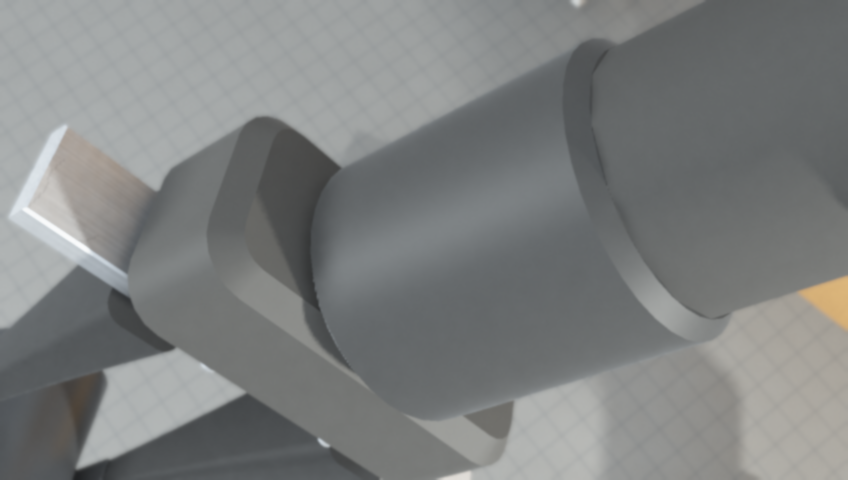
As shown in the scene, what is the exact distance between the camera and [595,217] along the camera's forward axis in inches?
6.28

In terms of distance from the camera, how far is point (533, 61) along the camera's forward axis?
0.742m

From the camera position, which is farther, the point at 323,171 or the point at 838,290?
the point at 838,290

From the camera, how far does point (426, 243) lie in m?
0.178

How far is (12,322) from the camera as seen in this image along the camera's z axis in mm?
686

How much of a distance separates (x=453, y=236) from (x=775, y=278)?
5.1 centimetres

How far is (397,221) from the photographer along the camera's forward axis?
182mm

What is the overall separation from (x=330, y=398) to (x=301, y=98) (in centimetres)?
54.2

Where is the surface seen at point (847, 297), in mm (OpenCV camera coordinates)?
(258, 35, 647)

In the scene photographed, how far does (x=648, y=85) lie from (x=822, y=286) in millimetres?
546

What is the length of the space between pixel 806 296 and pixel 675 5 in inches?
8.87

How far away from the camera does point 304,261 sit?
198 mm

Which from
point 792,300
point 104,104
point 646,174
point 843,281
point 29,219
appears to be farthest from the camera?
point 104,104

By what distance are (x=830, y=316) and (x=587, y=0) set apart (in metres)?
0.273

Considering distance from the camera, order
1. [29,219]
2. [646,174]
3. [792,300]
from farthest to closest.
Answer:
[792,300], [29,219], [646,174]

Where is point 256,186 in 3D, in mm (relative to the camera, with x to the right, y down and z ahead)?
(-31, -10, 195)

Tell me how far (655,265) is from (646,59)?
0.104 ft

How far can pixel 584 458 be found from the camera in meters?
0.657

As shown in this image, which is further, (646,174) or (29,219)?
(29,219)

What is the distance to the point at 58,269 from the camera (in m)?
0.697

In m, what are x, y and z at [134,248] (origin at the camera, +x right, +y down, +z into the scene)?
(-0.058, 0.002, 0.211)

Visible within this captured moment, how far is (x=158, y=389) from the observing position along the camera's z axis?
0.672 m

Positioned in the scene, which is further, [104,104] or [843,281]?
[104,104]
